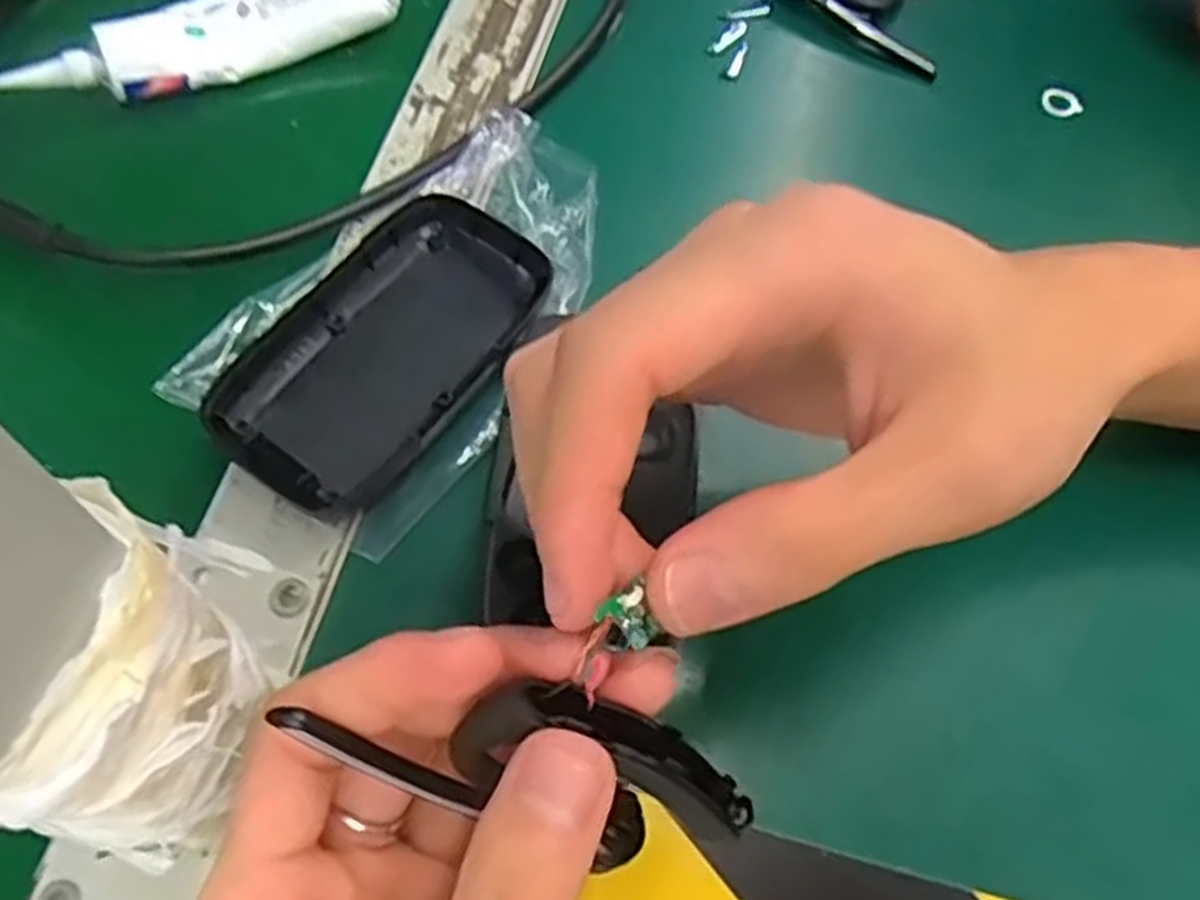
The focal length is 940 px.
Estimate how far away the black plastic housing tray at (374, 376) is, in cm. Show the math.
Opposite edges: (499, 222), (264, 484)
True span ≈ 10.5 cm
Span in the image = √((499 - 264)² + (484 - 222)²) = 352 px
Depth = focal length · true span / span in the image = 940 · 10.5 / 352 = 28.0 cm
